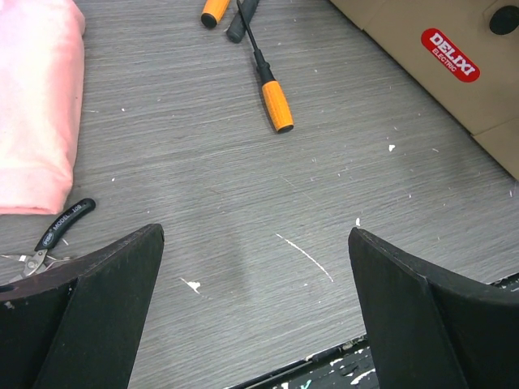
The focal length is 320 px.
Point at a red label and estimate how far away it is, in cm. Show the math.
Pixel: (440, 46)
Edge pixels: (424, 31), (475, 79)
Apparent span = √((475 - 424)² + (79 - 31)²) = 70 px
Physical span ≈ 7.7 cm
Distance = focal length · physical span / apparent span = 320 · 7.7 / 70 = 35.2 cm
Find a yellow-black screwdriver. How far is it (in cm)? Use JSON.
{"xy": [274, 97], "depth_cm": 33.8}
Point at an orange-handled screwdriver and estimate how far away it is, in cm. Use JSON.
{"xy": [215, 14], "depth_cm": 34.0}
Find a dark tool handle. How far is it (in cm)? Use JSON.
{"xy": [85, 206], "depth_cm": 28.1}
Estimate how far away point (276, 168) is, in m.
0.344
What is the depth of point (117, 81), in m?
0.320
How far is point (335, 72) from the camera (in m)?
0.387
